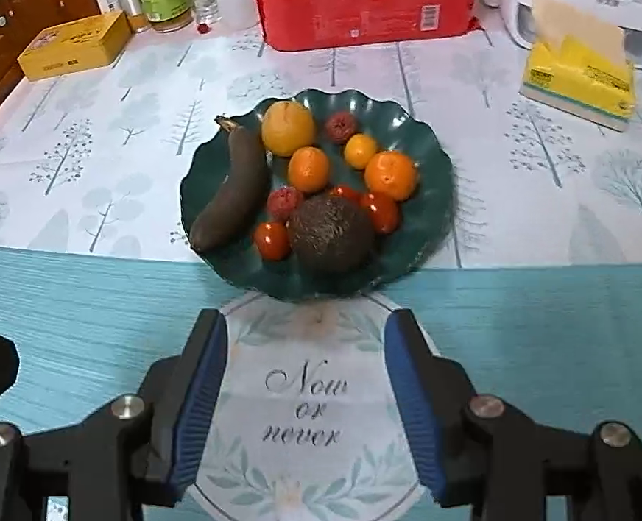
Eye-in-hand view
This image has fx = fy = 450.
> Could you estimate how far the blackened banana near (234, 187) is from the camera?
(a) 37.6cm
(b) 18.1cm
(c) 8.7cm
(a) 37.6cm
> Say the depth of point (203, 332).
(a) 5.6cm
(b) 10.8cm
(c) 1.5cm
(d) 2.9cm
(b) 10.8cm
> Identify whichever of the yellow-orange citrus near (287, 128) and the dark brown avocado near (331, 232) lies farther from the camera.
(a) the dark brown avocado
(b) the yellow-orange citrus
(b) the yellow-orange citrus
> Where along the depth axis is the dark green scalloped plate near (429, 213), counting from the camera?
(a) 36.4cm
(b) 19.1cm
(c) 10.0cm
(a) 36.4cm
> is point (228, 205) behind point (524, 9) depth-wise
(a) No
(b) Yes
(a) No
